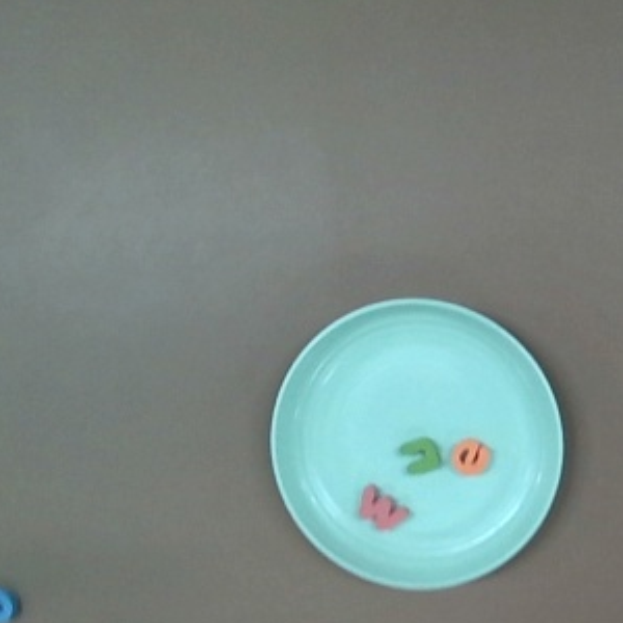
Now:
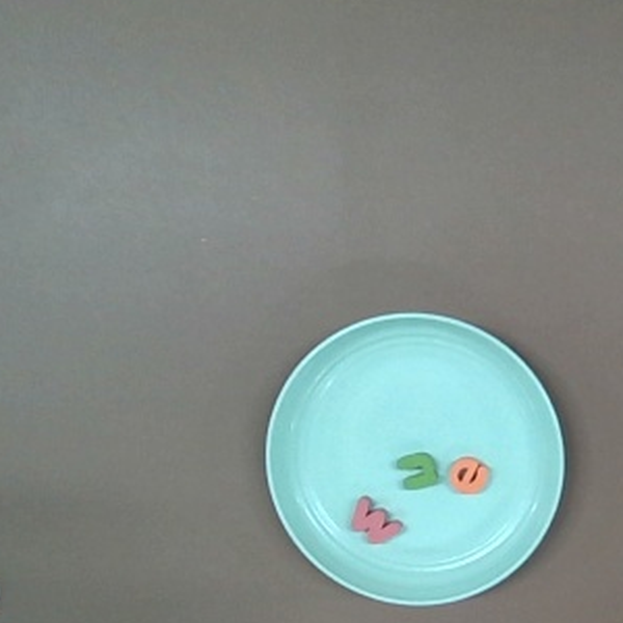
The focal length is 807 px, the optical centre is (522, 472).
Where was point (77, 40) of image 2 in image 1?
[69, 61]
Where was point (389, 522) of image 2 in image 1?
[395, 508]
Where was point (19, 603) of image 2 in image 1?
[42, 611]
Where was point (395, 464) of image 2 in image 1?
[398, 450]
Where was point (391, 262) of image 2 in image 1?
[382, 253]
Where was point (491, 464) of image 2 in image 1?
[492, 445]
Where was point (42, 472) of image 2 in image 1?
[58, 480]
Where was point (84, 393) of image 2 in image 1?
[93, 401]
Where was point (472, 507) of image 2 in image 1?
[476, 489]
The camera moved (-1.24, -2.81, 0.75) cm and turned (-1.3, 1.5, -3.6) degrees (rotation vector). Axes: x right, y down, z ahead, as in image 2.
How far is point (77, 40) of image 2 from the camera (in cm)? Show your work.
In image 1: (69, 61)
Lens distortion: too large to triangulate
Estimated depth ~ 50.5 cm
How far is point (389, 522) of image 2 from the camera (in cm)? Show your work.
In image 1: (395, 508)
Lens distortion: small
Corrected for the turn = (395, 508) rotated by (1.3, -1.5, 3.6) degrees = (372, 481)
Shift in y = 481 - 522 = -41 px
Pixels from centre = 481 - 472 = 9 px
Depth = (focal length * move down - pixels from centre * move ahead) / shift = (807 * (-2.81) - 9 * 0.75) / (-41) = (-2267.67 - 6.75) / (-41) = -2274.42 / (-41) = 55.5 cm
